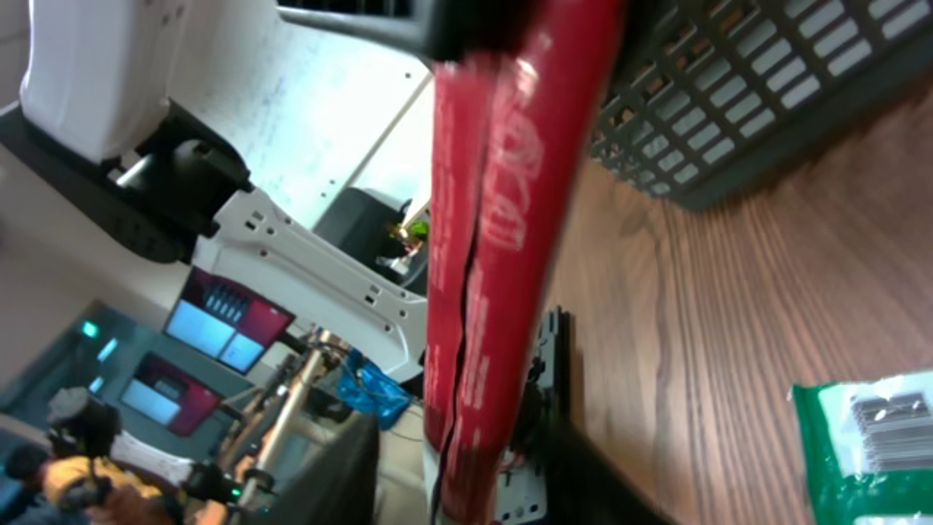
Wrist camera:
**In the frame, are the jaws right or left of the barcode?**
left

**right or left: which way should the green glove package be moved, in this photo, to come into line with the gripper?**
left

